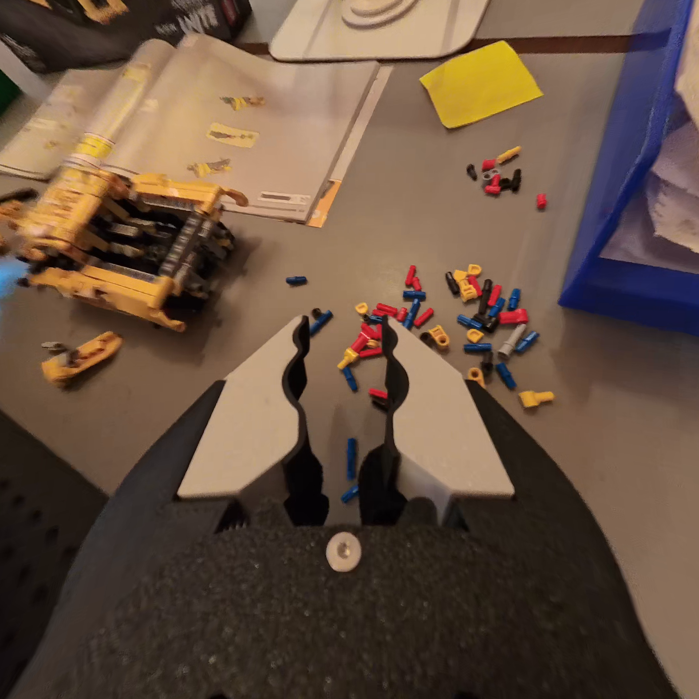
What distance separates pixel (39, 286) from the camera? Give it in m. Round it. 0.31 m
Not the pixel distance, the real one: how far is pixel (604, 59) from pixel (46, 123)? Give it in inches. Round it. 26 in
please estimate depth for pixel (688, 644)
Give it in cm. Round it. 13 cm
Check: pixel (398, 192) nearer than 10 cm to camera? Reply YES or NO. NO
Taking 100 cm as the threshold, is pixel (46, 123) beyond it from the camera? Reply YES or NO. NO
